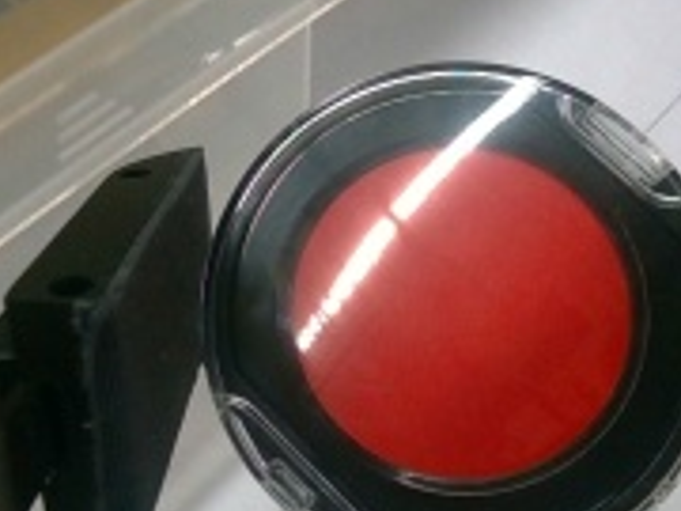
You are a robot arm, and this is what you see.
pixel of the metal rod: Not in view.
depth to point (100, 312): 7.4 cm.
